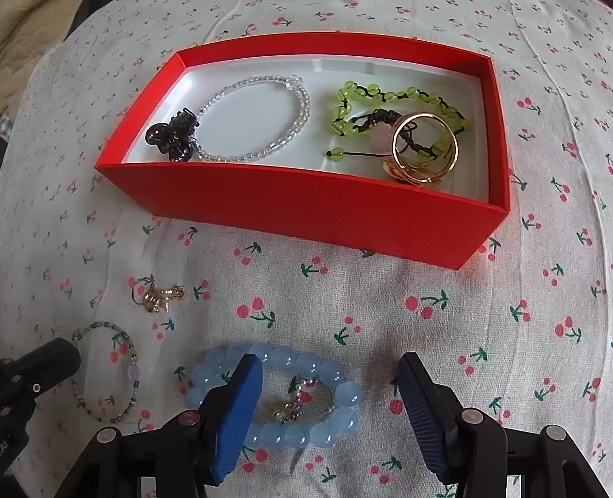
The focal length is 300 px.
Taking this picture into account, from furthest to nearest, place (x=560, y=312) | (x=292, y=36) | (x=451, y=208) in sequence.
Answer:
(x=292, y=36)
(x=560, y=312)
(x=451, y=208)

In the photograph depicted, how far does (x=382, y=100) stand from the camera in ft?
0.382

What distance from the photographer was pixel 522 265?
0.381ft

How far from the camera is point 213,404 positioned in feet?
0.262

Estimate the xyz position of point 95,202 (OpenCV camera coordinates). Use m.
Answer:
(-0.152, -0.038, 0.175)

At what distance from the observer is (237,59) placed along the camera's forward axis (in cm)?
14.5

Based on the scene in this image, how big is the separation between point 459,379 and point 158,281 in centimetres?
15.7

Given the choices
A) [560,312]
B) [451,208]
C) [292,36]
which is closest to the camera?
[451,208]

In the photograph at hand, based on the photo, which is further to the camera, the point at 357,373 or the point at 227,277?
the point at 227,277

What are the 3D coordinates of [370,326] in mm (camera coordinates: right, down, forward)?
(27, 33, 123)

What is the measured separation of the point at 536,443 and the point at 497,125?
0.106 meters

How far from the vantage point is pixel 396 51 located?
0.386 ft

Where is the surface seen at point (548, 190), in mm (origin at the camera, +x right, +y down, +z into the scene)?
(132, -37, 124)

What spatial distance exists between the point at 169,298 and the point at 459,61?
187mm

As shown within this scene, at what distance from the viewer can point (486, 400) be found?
0.101 meters

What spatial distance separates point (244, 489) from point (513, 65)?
31.8cm

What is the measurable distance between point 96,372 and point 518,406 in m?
0.226

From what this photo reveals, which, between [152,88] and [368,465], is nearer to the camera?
[368,465]

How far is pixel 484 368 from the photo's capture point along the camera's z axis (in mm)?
105

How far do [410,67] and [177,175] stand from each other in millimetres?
116

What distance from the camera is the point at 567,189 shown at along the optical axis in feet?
0.403

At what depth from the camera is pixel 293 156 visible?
119mm

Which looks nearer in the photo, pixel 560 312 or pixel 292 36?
pixel 560 312
